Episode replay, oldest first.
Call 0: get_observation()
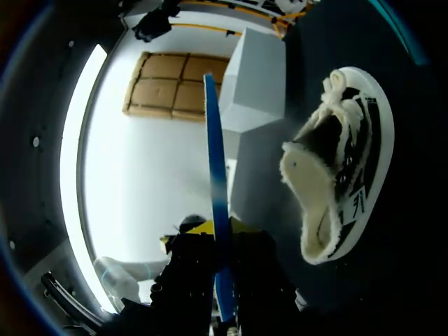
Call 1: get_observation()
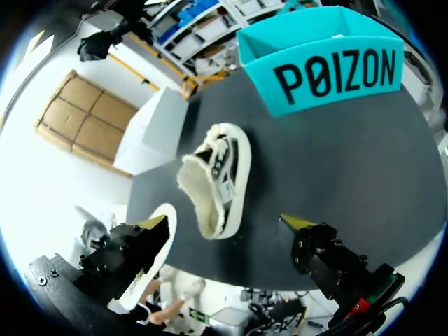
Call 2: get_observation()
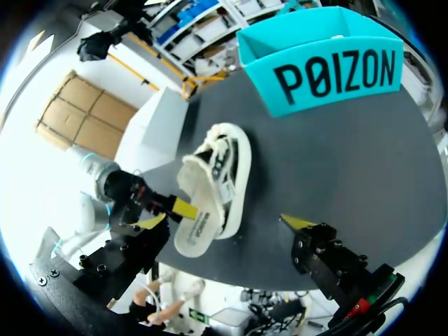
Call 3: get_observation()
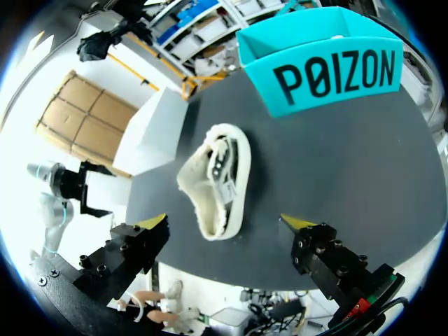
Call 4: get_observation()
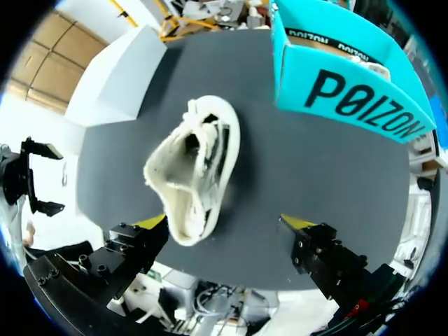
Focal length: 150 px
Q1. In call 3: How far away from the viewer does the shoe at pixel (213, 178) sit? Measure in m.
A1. 0.25 metres

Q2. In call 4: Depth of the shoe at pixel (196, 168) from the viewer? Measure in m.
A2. 0.17 metres

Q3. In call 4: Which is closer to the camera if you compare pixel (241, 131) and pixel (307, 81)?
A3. Pixel (307, 81)

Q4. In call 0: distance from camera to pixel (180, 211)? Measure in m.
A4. 1.50 metres

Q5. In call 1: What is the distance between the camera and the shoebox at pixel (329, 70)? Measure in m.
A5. 0.18 metres

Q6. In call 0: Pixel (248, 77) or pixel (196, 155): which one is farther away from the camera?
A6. Pixel (196, 155)

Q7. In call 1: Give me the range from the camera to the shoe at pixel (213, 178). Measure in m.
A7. 0.24 metres

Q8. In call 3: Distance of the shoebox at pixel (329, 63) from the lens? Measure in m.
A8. 0.16 metres

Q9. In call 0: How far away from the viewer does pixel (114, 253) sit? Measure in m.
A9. 1.30 metres

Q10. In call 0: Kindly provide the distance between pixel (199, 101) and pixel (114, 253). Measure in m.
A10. 2.17 metres

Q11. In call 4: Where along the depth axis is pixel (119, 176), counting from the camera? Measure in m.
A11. 0.33 metres

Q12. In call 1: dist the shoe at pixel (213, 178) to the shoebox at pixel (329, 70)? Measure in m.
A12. 0.29 metres

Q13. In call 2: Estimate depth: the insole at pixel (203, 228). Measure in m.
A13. 0.24 metres

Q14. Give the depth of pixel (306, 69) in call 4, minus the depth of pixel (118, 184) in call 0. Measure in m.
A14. -1.20 metres

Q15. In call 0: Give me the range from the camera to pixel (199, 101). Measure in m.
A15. 1.36 metres

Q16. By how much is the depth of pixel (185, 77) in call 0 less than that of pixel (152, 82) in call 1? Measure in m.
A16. 0.54 metres

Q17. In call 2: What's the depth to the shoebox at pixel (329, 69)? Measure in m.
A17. 0.18 metres

